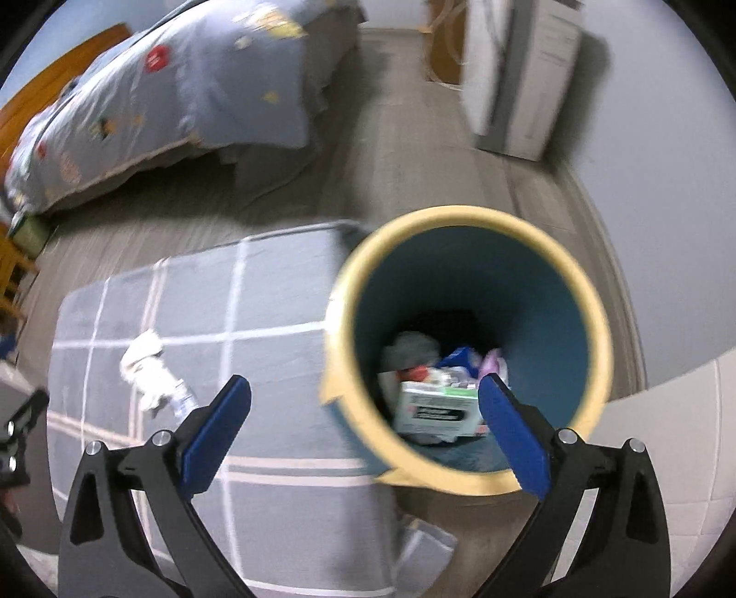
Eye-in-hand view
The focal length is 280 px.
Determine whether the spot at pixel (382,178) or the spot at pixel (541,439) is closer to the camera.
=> The spot at pixel (541,439)
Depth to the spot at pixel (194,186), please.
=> 28.4 inches
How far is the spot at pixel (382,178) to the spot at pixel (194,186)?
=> 23.0 inches
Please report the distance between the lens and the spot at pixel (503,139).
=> 26.8 inches
